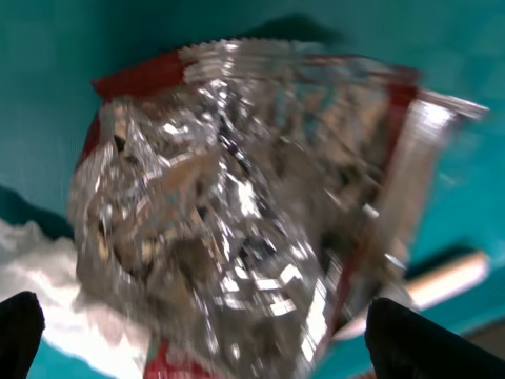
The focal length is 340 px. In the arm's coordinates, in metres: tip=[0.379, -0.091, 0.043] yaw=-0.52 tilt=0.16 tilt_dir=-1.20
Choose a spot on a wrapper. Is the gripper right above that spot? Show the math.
Wrapper: pixel (251, 177)
Spot straight below the gripper: (197, 279)
Gap right in the picture ≈ 0.017 m
Gap up in the picture ≈ 0.029 m
Picture right, in the arm's axes = (cos(yaw), sin(yaw)) = (cos(-0.52), sin(-0.52)) = (0.868, -0.497)
Picture up, in the arm's axes = (-sin(yaw), cos(yaw)) = (0.497, 0.868)
Move = gap right × picture right + gap up × picture up = 0.017 × (0.868, -0.497) + 0.029 × (0.497, 0.868) = (0.029, 0.017) m
Target = tip + move = (0.379, -0.091) + (0.029, 0.017) = (0.408, -0.074) m
Length of the move = √(0.029² + 0.017²) = 0.034 m
Lined up (within 0.02 m)? 0.034 ≥ 0.02, so no
